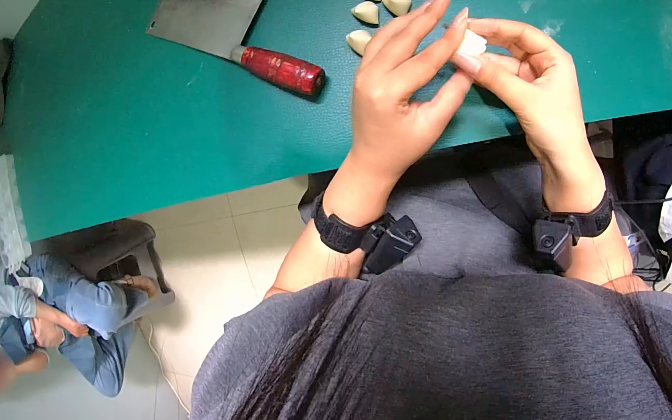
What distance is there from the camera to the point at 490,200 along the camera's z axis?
0.40 meters

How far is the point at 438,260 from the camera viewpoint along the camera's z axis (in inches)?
12.80

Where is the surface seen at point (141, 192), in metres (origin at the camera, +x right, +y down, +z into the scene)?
(-0.269, -0.017, 0.383)

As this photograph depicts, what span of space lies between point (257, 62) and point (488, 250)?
30.0 centimetres

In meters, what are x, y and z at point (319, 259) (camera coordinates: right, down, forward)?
(-0.017, 0.051, 0.329)

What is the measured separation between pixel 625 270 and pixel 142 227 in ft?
4.78

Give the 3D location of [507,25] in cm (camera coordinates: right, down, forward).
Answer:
(12.2, -13.5, 18.2)

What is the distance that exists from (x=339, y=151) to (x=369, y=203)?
0.209 feet

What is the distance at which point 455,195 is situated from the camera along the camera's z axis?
0.43 metres

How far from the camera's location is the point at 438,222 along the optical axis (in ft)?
1.10

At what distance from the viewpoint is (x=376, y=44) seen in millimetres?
215

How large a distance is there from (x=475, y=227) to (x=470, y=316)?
135mm

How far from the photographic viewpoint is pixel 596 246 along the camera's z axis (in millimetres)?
226

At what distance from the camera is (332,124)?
0.994 ft

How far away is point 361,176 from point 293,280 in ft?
0.49

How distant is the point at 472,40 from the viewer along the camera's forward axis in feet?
0.64

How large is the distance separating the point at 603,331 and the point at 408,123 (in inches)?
8.12

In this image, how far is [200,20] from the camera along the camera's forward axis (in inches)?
12.15
